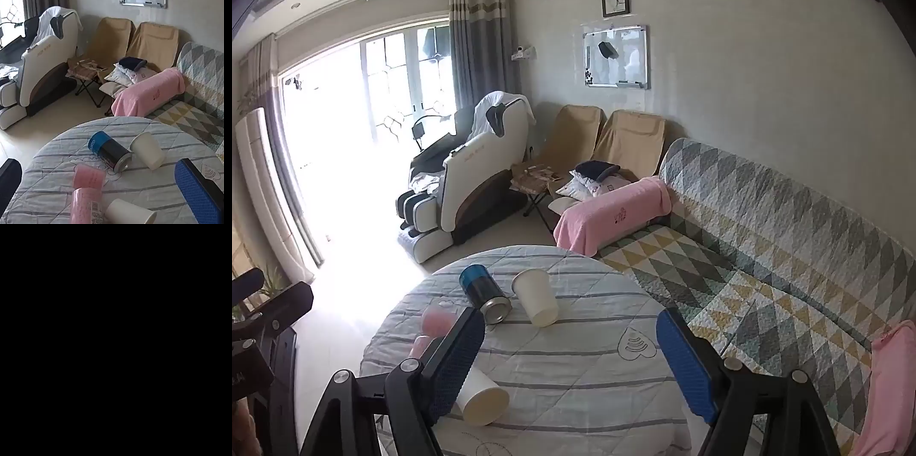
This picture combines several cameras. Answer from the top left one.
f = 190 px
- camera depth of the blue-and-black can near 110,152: 45.3 centimetres.
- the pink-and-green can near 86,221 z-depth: 29.1 centimetres.
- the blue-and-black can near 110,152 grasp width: 6.0 centimetres.
